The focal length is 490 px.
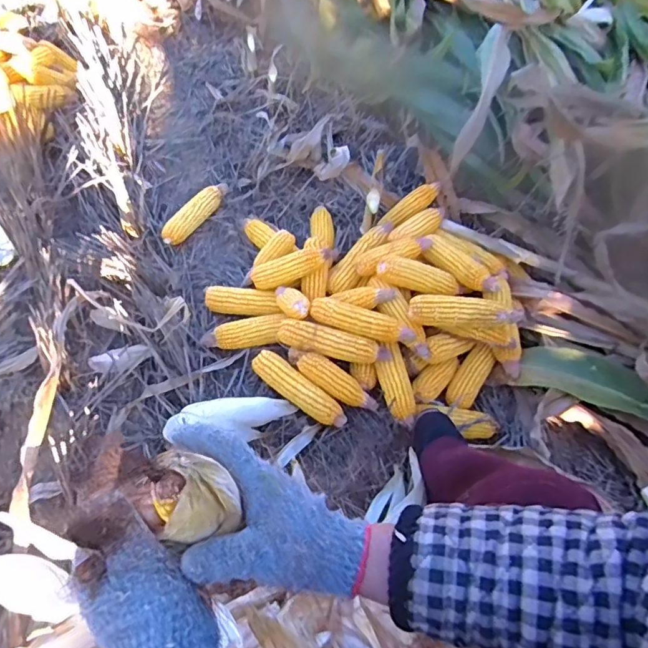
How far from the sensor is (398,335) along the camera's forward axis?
949 millimetres

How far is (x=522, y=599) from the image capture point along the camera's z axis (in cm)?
33.2

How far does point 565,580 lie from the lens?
32.8 centimetres

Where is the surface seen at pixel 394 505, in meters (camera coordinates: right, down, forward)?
(0.116, 0.303, 0.827)

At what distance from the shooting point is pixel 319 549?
1.166 feet

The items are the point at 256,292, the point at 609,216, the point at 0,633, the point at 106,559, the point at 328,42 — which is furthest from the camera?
the point at 328,42

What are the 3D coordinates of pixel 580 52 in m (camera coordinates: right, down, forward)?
(0.700, -0.742, 1.385)

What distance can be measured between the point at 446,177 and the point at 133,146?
86.3 centimetres

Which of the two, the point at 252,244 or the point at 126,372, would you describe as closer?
the point at 126,372

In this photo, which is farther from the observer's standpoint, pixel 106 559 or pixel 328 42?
pixel 328 42

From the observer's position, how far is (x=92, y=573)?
0.307m

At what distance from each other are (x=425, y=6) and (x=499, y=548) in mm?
1670

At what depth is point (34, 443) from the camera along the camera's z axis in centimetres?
67.1

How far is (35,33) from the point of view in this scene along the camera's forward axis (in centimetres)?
163.9

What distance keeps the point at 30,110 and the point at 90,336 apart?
0.685m

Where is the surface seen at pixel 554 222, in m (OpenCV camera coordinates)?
(0.519, -0.229, 1.142)

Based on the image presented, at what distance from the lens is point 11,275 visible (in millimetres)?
1002

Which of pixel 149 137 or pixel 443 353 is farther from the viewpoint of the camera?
pixel 149 137

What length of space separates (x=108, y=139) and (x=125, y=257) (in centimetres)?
44.5

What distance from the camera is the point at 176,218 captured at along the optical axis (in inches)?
46.19

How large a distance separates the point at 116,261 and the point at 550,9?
149.9 cm

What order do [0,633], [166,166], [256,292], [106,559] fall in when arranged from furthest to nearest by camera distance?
[166,166]
[256,292]
[0,633]
[106,559]

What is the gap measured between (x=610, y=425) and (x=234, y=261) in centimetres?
86.4
